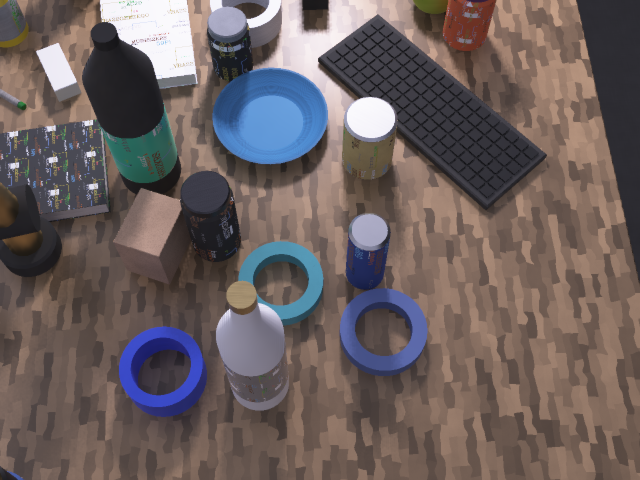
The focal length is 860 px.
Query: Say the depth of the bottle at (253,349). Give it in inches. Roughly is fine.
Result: 36 inches.
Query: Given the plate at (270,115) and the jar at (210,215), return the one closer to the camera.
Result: The jar.
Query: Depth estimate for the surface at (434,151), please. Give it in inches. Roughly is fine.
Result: 50 inches.
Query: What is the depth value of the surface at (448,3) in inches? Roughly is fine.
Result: 51 inches.
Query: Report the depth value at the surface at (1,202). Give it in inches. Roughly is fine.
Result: 40 inches.
